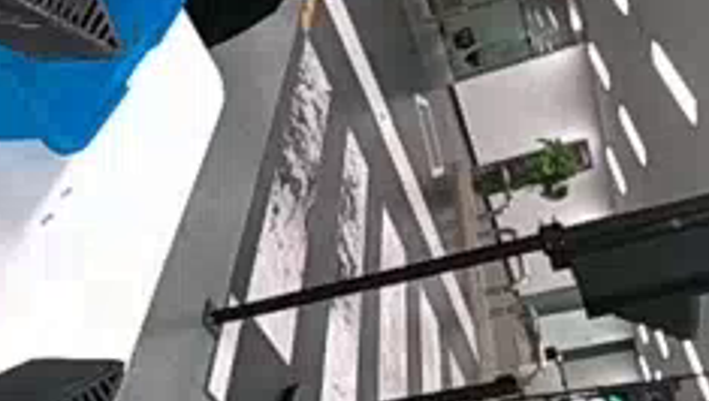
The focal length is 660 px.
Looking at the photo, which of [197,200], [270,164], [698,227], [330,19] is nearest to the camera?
[698,227]

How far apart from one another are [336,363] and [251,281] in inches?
33.20

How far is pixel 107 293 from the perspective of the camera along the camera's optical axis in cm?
56.8

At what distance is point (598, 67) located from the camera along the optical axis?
6.620m

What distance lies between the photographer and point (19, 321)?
47.1cm

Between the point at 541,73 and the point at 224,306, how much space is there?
533.5cm

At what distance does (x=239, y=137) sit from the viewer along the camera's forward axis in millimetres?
2880

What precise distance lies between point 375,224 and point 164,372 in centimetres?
282.0

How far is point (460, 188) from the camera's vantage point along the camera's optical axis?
7.302m

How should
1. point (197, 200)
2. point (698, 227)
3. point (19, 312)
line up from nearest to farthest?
point (19, 312), point (698, 227), point (197, 200)

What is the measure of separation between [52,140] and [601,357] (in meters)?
7.654

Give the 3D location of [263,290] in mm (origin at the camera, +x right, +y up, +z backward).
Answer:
(-371, -371, -2680)

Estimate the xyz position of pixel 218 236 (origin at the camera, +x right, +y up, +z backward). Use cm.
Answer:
(-51.0, -13.6, -246.0)

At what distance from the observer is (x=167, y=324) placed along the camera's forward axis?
6.588 feet

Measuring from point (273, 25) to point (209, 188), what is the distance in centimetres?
153.8

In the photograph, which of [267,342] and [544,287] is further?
[544,287]

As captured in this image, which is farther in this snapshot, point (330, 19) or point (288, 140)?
point (330, 19)

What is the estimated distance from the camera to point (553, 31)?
677.1 centimetres

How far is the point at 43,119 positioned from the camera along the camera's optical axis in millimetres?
435

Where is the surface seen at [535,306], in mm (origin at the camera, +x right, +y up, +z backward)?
(2000, -1170, -7258)

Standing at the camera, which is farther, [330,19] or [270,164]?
[330,19]

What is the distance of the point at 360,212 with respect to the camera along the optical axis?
14.333ft

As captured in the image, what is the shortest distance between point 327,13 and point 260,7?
2.978 m
